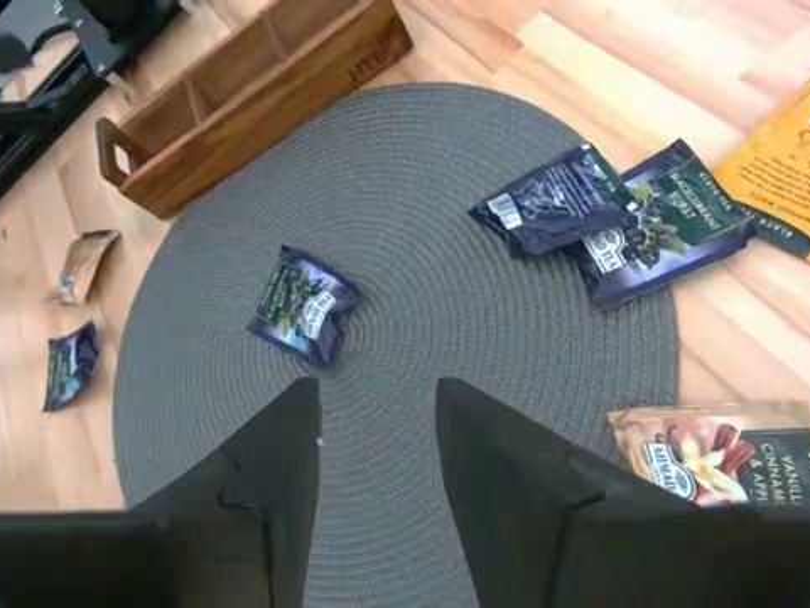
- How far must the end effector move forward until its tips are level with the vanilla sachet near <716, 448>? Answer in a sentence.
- To be level with the vanilla sachet near <716, 448>, the gripper must still advance 10.0 centimeters.
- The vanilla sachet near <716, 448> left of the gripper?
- no
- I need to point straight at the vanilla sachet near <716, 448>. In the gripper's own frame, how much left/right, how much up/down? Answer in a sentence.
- The alignment correction needed for the vanilla sachet near <716, 448> in the gripper's own frame is 15.4 centimeters right and 8.2 centimeters down.
